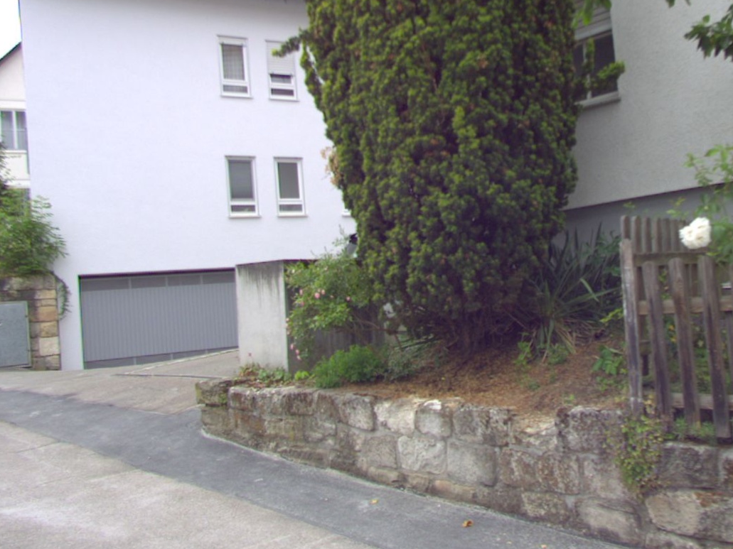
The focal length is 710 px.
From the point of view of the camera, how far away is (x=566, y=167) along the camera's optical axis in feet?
15.7

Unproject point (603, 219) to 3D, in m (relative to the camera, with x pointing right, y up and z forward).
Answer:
(1.94, 0.43, 5.60)

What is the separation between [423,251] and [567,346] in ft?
4.25

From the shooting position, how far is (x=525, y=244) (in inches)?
176

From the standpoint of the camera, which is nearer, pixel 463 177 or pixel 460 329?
pixel 463 177

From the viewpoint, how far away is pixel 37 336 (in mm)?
14528

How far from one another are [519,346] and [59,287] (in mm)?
12436

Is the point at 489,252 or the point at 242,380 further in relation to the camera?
the point at 242,380

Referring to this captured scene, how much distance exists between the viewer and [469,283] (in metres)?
4.35

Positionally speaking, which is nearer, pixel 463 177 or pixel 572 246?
pixel 463 177

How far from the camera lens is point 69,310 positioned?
49.9 feet

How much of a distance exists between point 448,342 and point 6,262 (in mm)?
11841

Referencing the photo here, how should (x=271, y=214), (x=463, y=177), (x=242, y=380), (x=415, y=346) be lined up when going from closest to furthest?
(x=463, y=177) < (x=415, y=346) < (x=242, y=380) < (x=271, y=214)

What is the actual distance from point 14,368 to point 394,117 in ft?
40.3

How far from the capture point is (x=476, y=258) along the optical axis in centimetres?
432

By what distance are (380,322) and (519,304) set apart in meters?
1.01

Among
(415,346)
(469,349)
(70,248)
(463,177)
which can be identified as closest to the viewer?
(463,177)

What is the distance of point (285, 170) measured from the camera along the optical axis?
18407 mm

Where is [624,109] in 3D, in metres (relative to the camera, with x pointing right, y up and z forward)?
(2.02, 1.25, 5.35)

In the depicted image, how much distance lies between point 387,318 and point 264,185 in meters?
12.3

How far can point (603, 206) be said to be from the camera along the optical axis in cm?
557

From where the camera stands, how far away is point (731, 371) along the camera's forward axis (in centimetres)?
357

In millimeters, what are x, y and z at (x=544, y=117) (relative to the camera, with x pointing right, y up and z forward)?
(1186, 1009, 4571)
